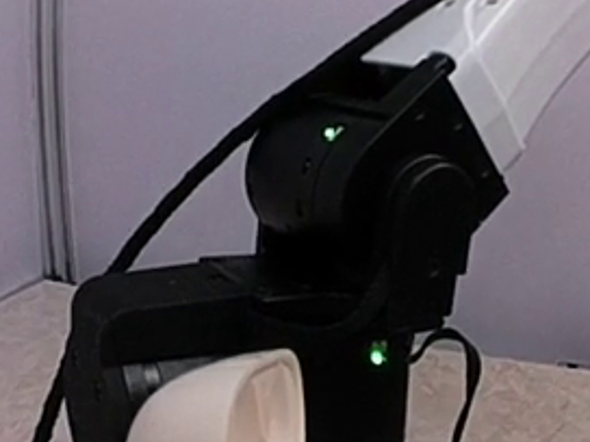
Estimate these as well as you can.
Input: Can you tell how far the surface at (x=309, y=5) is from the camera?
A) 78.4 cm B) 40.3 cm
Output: A
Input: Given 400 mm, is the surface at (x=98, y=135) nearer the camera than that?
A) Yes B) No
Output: B
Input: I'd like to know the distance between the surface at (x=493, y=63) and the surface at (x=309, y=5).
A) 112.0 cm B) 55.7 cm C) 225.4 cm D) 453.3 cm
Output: B
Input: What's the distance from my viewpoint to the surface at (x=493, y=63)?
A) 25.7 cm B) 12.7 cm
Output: A
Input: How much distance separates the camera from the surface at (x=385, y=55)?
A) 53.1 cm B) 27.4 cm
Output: B
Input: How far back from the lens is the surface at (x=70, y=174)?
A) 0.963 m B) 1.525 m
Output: A
